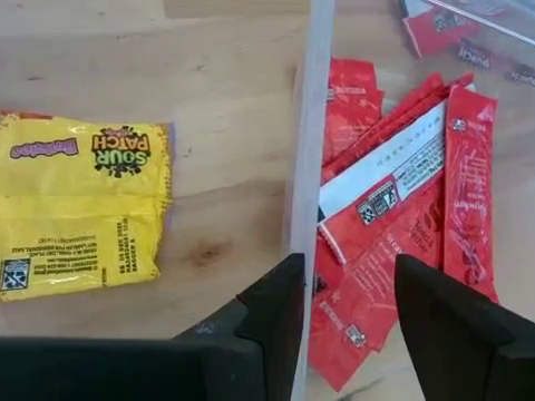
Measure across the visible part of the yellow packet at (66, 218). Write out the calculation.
Real size ≈ 7.5 cm
Edges: (60, 293), (74, 121)
Apparent size = √((74 − 60)² + (293 − 121)²) = 173 px
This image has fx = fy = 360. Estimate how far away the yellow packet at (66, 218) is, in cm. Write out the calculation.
Distance = focal length × real size / apparent size = 360 × 7.5 / 173 = 15.6 cm
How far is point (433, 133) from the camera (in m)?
0.230
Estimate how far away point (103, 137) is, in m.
0.160
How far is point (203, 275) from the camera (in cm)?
18.7
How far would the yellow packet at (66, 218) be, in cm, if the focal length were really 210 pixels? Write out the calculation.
Distance = focal length × real size / apparent size = 210 × 7.5 / 173 = 9.1 cm
